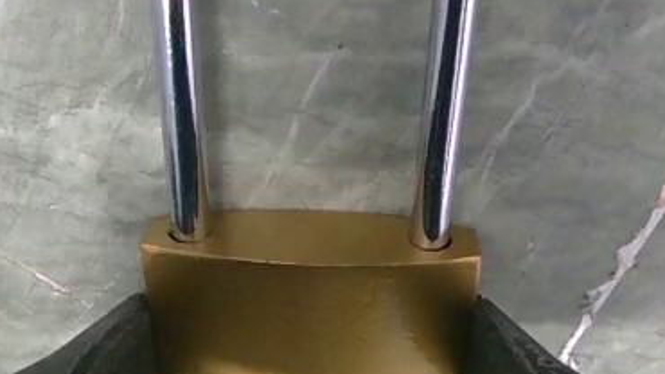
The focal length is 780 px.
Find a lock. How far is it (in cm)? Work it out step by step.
Position in the image: (311, 302)
Opposite edges: (162, 114), (461, 118)
Apparent span = √((461 − 162)² + (118 − 114)²) = 299 px
True span ≈ 4.7 cm
Depth = focal length × true span ÷ apparent span = 780 × 4.7 ÷ 299 = 12.3 cm
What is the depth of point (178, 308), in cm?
13.7
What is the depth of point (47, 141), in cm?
13.1
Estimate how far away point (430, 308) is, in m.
0.136
